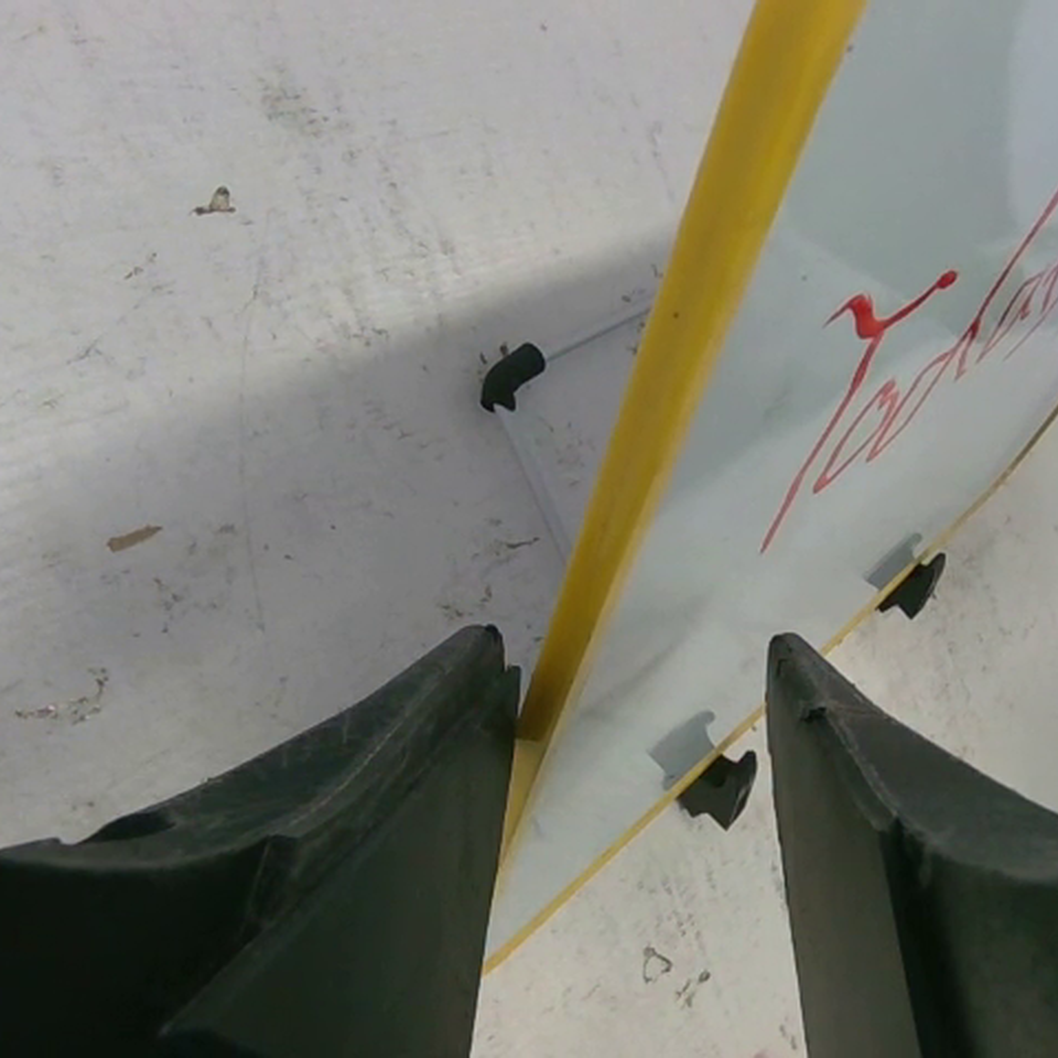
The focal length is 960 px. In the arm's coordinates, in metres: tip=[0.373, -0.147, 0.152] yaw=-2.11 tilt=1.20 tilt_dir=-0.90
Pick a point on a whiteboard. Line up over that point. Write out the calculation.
Whiteboard: pixel (929, 274)
Spot straight below the gripper: (630, 649)
Gap right in the image ≈ 0.014 m
Gap up in the image ≈ 0.052 m
Image right, in the arm's axes = (cos(yaw), sin(yaw)) = (cos(-2.11), sin(-2.11)) = (-0.513, -0.858)
Image up, in the arm's axes = (-sin(yaw), cos(yaw)) = (0.858, -0.513)
Move = gap right × image right + gap up × image up = 0.014 × (-0.513, -0.858) + 0.052 × (0.858, -0.513) = (0.037, -0.039) m
Target = tip + move = (0.373, -0.147) + (0.037, -0.039) = (0.410, -0.186) m
Length of the move = √(0.037² + (-0.039)²) = 0.054 m
Lined up already (within 0.02 m)? 0.054 ≥ 0.02, so no
